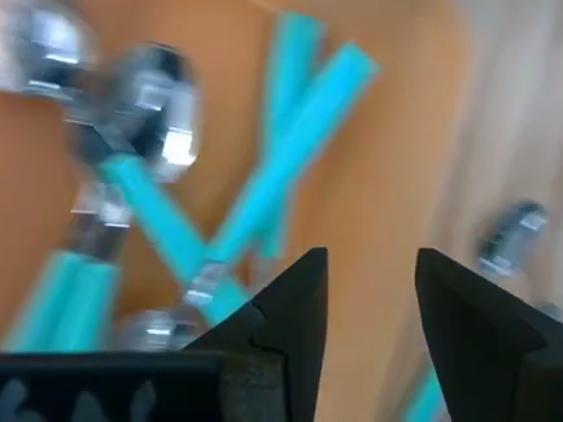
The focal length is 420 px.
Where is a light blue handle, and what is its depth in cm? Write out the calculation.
Location: (345, 77)
Edge pixels: (218, 262), (361, 51)
Apparent span = √((361 - 218)² + (262 - 51)²) = 255 px
Physical span ≈ 11.5 cm
Depth = focal length · physical span / apparent span = 420 · 11.5 / 255 = 18.9 cm
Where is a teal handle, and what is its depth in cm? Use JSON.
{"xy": [82, 329], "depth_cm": 15.3}
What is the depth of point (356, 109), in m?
0.217
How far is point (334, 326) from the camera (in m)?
0.222
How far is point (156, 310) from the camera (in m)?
0.175
